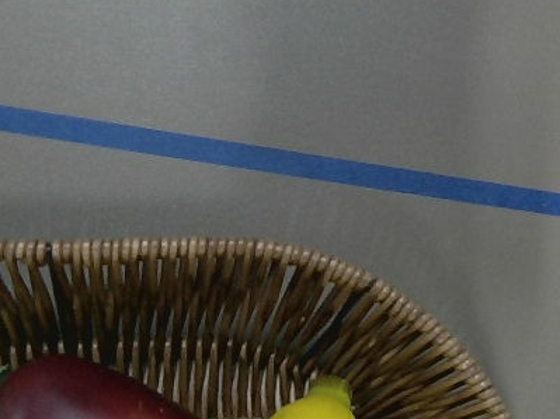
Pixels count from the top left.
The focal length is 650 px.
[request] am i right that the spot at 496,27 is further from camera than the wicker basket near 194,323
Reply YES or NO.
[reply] YES
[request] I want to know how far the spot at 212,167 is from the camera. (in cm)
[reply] Approx. 26.2 centimetres
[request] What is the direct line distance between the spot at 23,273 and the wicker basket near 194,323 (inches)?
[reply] Approx. 2.4 inches
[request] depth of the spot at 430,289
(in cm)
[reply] Approx. 26.5 centimetres
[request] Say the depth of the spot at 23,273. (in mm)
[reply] Approx. 215 millimetres
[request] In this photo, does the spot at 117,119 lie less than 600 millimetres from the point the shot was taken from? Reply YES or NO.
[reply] YES
